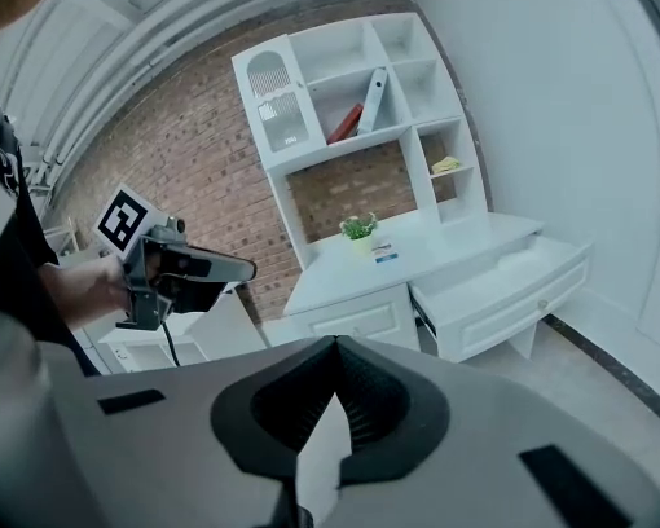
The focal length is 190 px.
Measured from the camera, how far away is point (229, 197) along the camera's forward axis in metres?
1.165

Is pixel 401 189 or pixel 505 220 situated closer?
pixel 505 220

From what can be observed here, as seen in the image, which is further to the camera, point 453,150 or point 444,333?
point 453,150

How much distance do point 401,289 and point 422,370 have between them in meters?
0.548

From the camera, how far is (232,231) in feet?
4.066

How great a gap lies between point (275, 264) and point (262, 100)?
0.964 metres

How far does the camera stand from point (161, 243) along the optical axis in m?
0.176

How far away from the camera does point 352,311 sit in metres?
0.615

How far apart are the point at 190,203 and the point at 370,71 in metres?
1.382

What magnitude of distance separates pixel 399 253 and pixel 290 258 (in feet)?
2.464

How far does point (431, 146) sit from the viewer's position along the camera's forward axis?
995mm

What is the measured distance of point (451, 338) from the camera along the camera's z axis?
0.388 meters

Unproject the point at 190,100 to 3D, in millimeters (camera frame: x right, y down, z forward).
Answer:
(-1011, -1126, 939)

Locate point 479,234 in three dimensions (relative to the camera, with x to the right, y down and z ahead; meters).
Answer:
(0.574, -0.101, 0.630)

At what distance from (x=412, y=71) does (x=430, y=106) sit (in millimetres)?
235

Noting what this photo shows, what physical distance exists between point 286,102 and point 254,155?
464 millimetres

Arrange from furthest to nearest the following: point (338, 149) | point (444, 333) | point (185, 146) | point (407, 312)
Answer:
point (185, 146) > point (338, 149) > point (407, 312) > point (444, 333)

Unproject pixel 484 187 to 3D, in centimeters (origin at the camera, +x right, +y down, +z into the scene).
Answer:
(104.6, -50.1, 103.8)

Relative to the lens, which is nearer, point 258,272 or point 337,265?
point 337,265

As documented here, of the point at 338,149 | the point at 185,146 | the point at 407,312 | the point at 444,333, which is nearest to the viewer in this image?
the point at 444,333

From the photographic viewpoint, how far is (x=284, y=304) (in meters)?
1.397

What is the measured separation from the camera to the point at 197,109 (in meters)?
0.965

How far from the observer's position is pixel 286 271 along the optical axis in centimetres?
131.2
